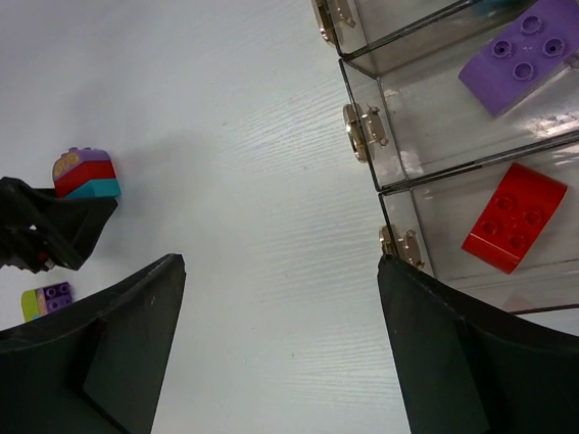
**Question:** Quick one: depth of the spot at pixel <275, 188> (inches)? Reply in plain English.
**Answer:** It's about 13.0 inches away.

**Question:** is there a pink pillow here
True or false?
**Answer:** False.

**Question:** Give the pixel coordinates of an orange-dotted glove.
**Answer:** No orange-dotted glove in view, so I can't say.

